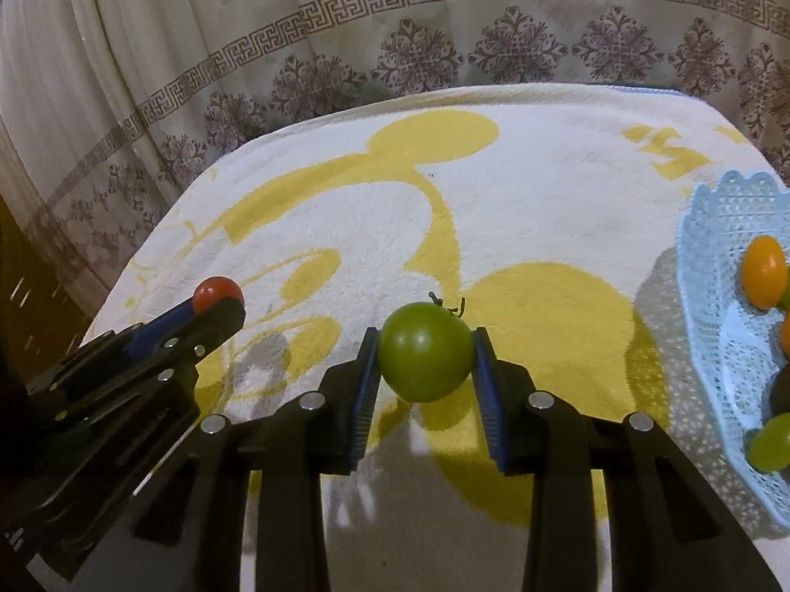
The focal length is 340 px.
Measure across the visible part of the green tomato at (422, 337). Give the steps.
Actual span ≈ 3.4 cm
Endpoints: (406, 304), (451, 394)
Apparent span = √((451 − 406)² + (394 − 304)²) = 101 px
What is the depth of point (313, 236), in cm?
28.1
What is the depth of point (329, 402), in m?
0.076
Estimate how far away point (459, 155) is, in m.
0.313
